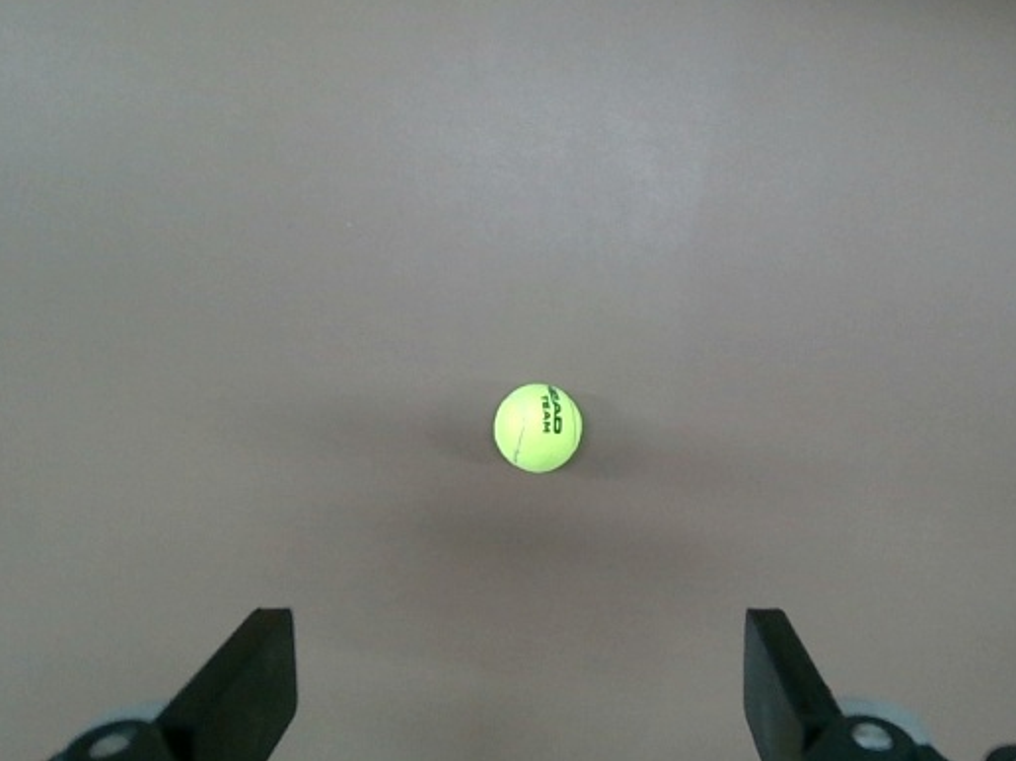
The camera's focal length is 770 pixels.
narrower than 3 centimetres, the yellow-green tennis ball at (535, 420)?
no
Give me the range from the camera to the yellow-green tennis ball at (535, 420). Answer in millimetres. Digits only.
554
